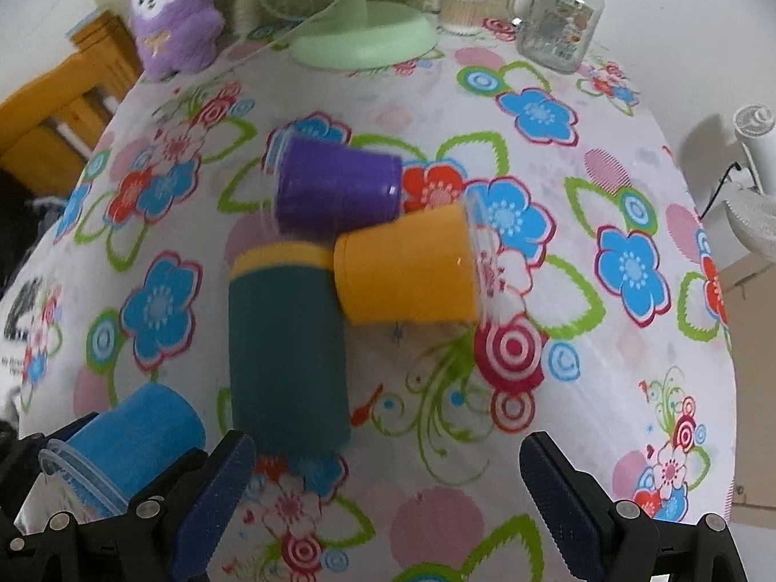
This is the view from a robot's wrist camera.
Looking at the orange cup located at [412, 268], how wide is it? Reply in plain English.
Approximately 73 mm.

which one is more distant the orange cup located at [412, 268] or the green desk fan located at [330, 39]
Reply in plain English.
I think the green desk fan.

